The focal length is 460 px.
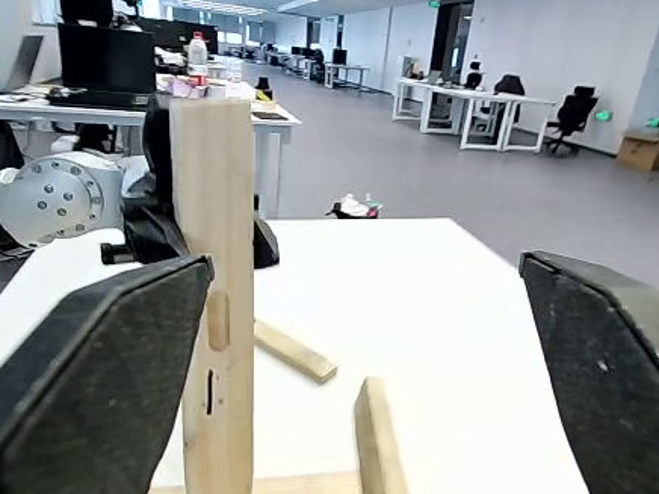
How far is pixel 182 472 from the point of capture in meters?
0.352

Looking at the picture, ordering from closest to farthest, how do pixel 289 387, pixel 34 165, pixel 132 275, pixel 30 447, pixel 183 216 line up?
pixel 30 447 < pixel 132 275 < pixel 183 216 < pixel 34 165 < pixel 289 387

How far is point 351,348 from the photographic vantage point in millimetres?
519

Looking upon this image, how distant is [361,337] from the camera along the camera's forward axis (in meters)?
0.539

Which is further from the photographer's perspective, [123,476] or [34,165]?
[34,165]

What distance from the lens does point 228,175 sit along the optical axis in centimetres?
22.3

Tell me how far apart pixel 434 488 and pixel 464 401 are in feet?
0.371

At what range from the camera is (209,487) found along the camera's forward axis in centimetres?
27.1

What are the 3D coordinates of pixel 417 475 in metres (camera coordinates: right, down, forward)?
(0.070, 0.181, 0.363)

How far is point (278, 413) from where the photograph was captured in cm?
42.0

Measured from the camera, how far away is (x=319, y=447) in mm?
384

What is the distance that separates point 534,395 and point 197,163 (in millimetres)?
407

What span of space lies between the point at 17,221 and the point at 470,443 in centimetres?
38.9

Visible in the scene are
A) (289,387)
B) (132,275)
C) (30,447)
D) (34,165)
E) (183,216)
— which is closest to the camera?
(30,447)

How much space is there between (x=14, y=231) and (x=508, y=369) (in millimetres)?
467

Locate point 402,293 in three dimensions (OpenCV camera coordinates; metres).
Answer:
(0.105, 0.067, 0.647)

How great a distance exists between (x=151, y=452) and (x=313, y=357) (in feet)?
1.346

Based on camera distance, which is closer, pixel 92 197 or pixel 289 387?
pixel 92 197

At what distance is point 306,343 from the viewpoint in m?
0.521

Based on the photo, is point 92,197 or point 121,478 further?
point 92,197

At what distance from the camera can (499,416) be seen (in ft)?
1.400

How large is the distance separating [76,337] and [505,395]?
0.465 m

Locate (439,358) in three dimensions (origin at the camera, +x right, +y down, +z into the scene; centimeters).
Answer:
(12.3, 12.5, 50.8)
